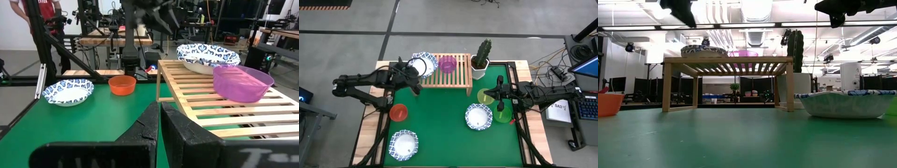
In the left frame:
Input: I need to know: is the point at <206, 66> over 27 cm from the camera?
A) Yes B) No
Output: A)
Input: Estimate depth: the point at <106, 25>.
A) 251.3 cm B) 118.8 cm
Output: A)
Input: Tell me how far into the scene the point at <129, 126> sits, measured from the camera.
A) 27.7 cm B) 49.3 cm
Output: B)
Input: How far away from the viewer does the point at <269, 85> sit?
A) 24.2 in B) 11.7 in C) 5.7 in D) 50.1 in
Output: B)
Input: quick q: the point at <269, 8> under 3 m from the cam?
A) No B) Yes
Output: A)
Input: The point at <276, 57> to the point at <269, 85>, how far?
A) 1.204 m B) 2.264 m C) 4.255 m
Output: C)
